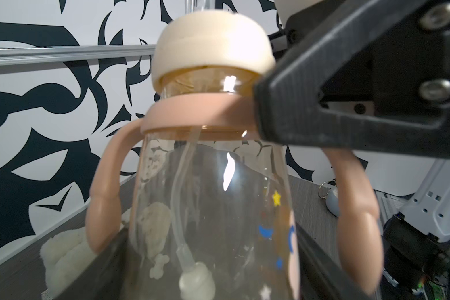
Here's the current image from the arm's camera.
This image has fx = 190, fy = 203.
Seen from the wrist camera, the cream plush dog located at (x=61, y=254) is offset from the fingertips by 248 mm left.
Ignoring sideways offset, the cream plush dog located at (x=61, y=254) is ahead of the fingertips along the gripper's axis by 135 mm.
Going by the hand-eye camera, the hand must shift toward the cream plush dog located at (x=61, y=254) down.
